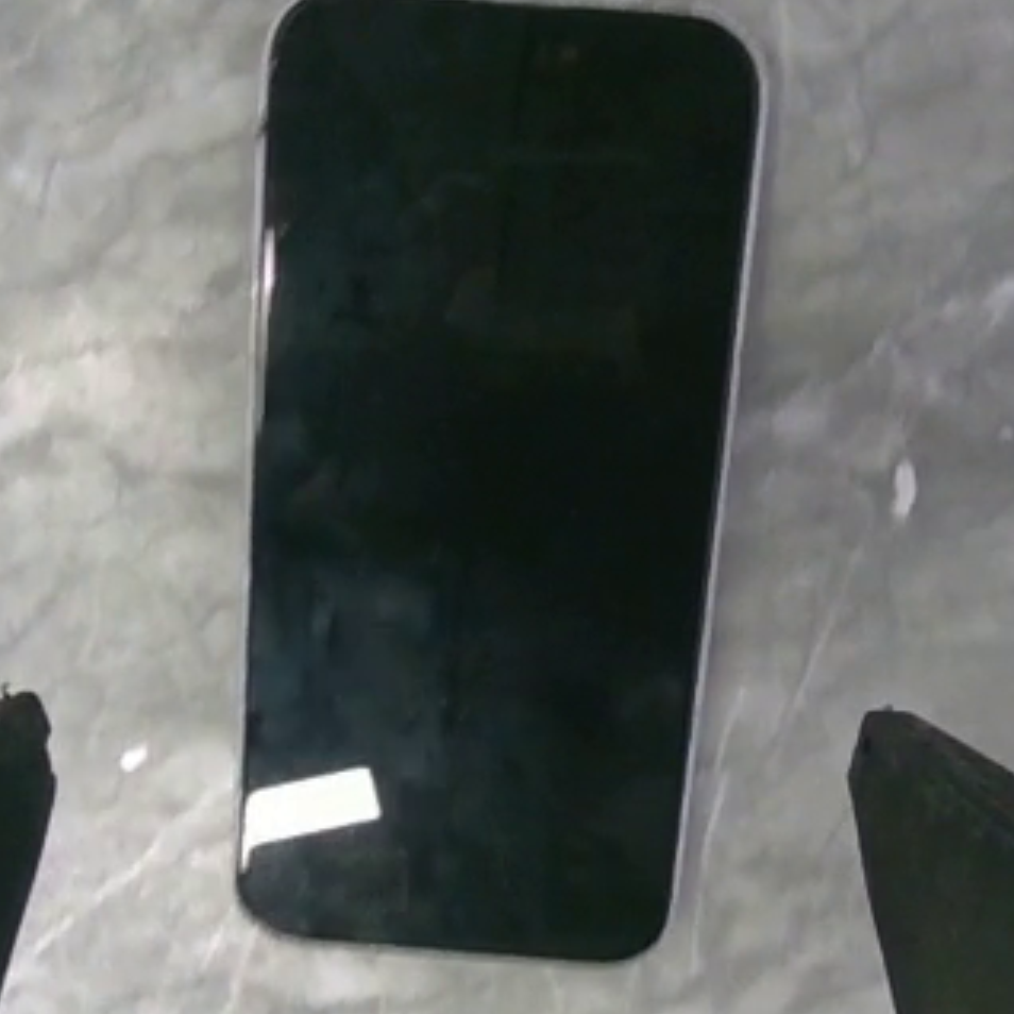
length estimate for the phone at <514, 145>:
14.4 centimetres
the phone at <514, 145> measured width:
6.9 centimetres
